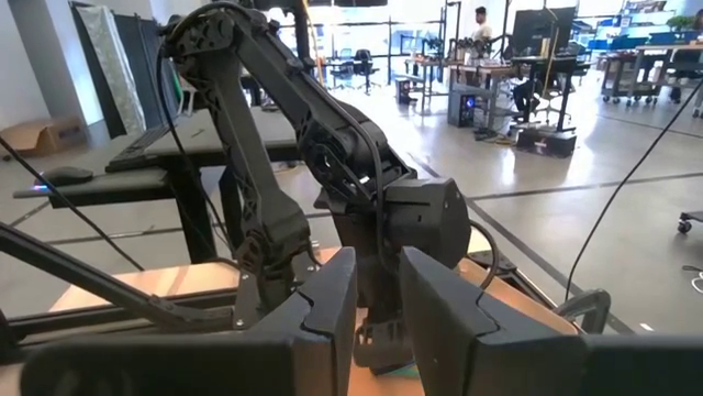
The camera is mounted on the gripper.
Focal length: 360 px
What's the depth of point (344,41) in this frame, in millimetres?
5238
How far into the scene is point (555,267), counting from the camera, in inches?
80
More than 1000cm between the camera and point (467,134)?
no
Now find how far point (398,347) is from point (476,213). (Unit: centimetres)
254
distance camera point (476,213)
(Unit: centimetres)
269
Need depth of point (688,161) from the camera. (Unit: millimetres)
3430
